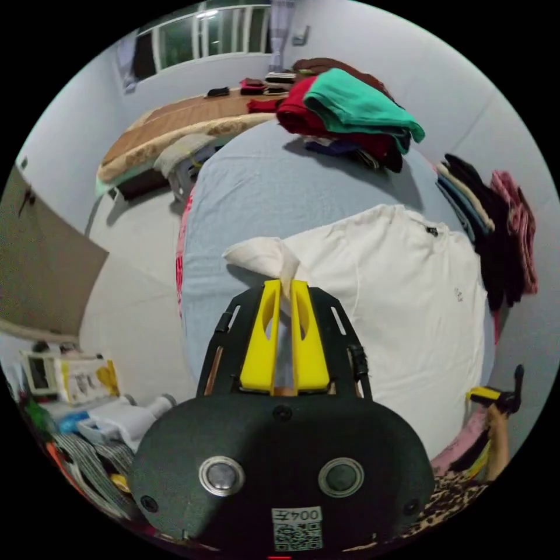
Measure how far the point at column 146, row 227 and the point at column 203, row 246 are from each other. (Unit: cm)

149.4

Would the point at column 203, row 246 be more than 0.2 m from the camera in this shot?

Yes

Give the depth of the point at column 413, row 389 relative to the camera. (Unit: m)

0.230

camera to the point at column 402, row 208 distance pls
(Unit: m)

0.344

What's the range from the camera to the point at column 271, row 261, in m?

0.218

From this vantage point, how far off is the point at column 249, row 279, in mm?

253

